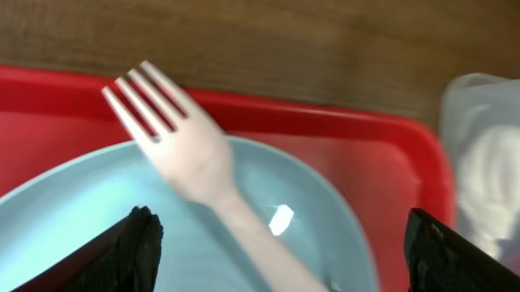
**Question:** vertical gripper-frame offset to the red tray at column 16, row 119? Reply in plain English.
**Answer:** In the gripper frame, the red tray's up/down displacement from the approach line is 1.4 cm up.

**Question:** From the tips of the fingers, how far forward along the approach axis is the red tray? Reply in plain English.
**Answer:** Along where the gripper points, the separation between its tips and the red tray is 3.4 cm.

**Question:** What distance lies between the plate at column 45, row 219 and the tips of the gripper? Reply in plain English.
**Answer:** The Euclidean distance from the gripper fingertips to the plate is 8.3 cm.

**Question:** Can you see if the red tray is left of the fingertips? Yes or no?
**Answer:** Yes

